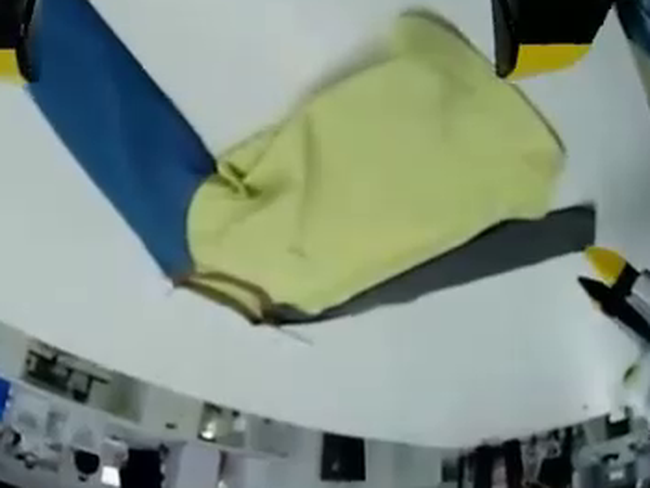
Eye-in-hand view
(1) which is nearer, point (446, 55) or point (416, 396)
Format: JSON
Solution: {"answer": "point (446, 55)"}
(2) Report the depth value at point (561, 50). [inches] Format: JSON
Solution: {"answer_in": 3.3}
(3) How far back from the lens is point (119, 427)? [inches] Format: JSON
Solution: {"answer_in": 80.9}
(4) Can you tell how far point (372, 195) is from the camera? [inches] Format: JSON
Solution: {"answer_in": 13.8}
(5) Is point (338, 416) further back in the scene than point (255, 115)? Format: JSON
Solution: {"answer": true}
